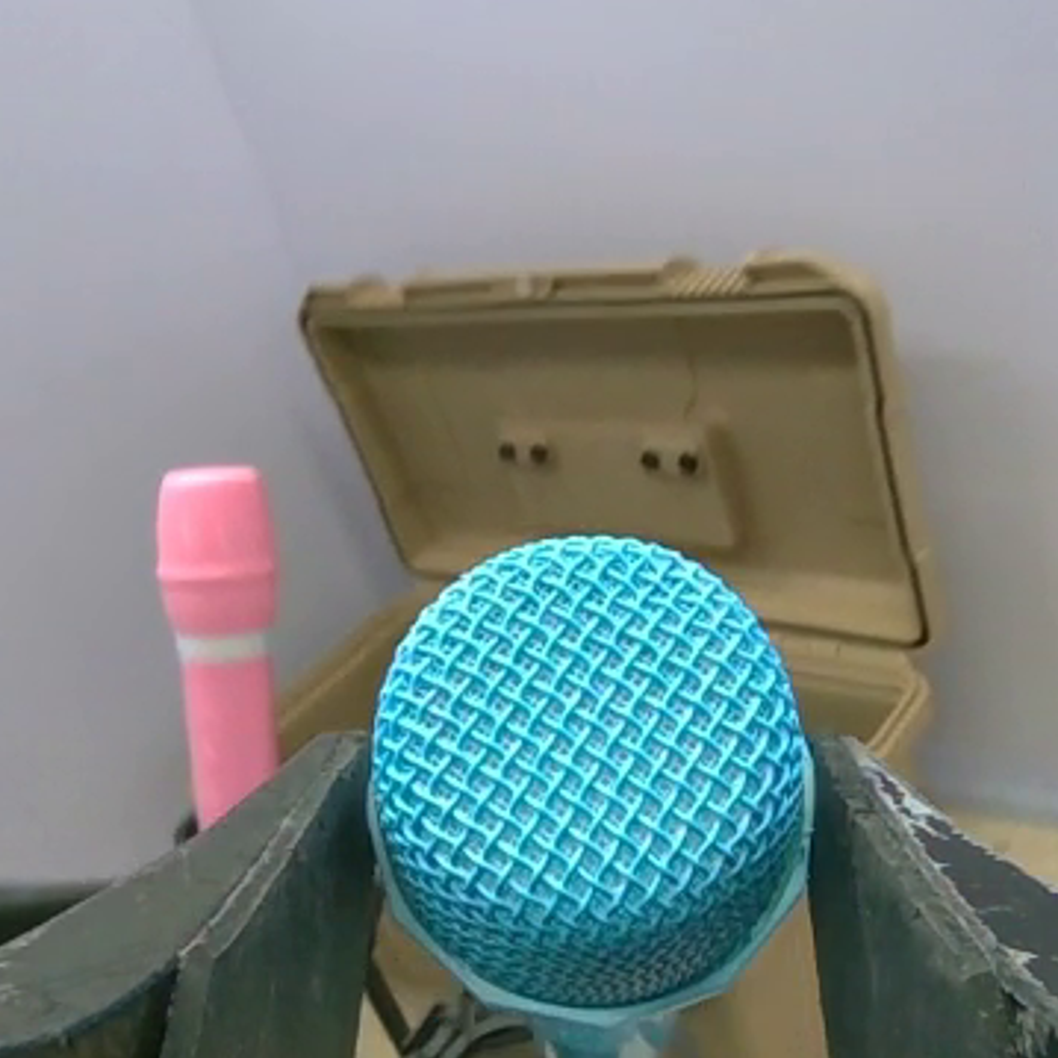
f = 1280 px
Operator: How wide must the gripper open to fit around the blue microphone at column 593, row 761 (mm)? Roughly is fine. Digits only.
Robot: 46
Operator: Where along the depth axis is the pink microphone at column 210, row 505, counting from the camera (mm)? Roughly is fine. Digits only.
Robot: 474
Operator: Give me the depth of the blue microphone at column 593, row 761. [mm] Roughly is fine. Digits only.
Robot: 119
